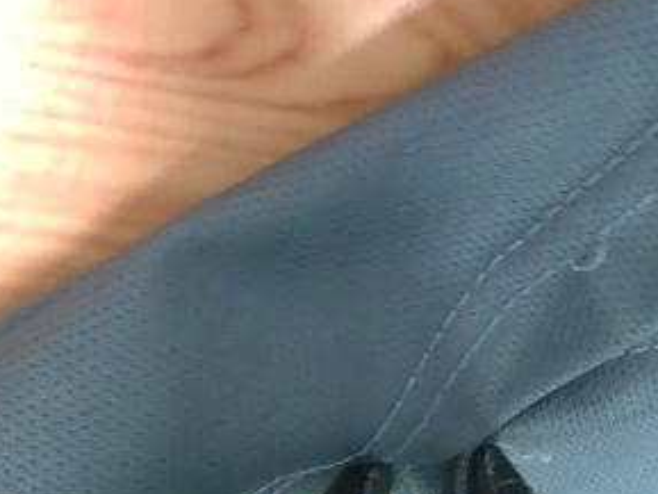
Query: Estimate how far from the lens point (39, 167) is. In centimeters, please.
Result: I'd estimate 11.9cm.
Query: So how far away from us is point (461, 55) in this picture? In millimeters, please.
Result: Estimated at 119mm.
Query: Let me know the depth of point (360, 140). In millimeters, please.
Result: Maybe 119mm.
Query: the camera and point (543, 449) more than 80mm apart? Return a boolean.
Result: true
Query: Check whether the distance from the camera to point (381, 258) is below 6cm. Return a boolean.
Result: false
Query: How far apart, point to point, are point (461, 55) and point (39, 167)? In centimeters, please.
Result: Just about 5.6cm.
